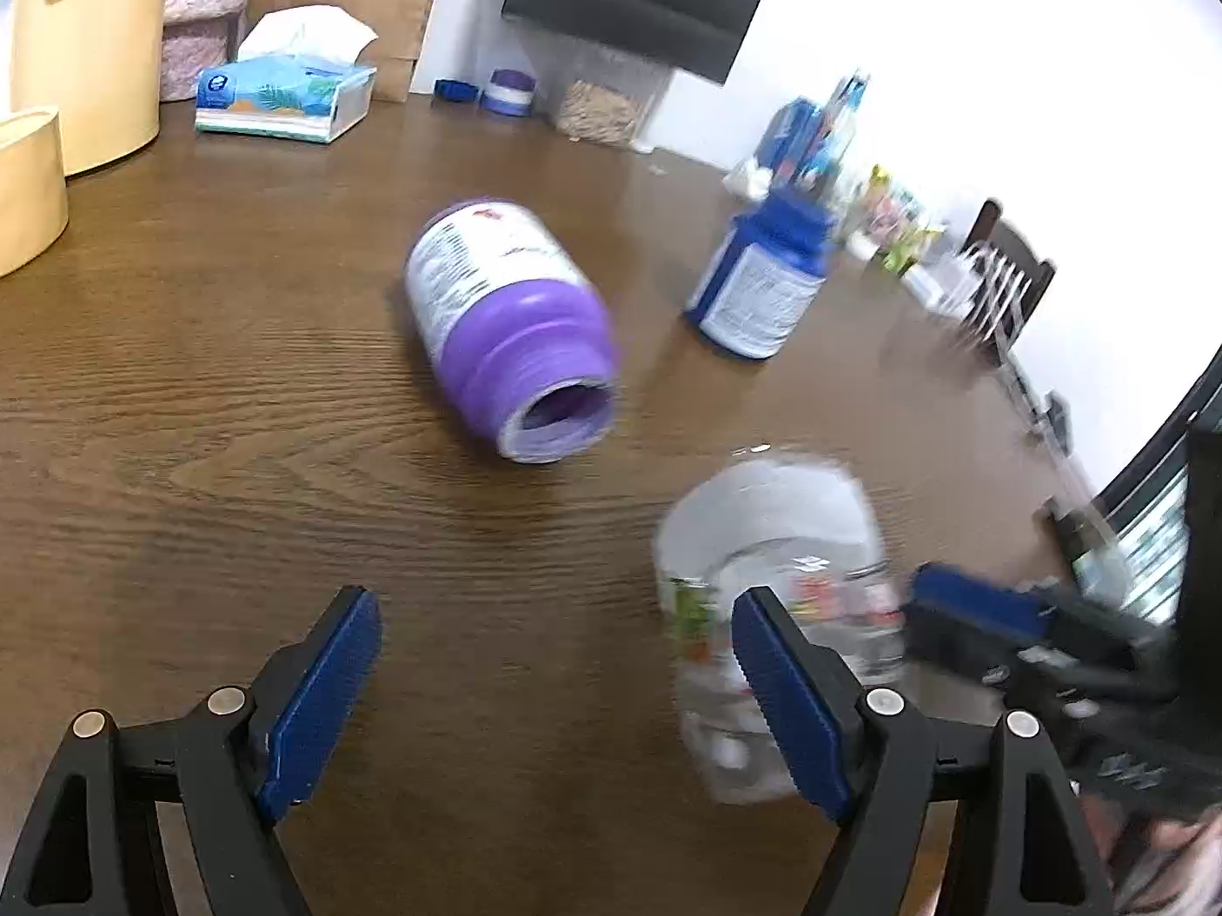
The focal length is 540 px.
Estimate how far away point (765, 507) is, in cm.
13.2
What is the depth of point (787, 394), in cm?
30.0
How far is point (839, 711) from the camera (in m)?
0.069
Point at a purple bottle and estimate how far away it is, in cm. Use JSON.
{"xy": [512, 321], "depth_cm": 16.2}
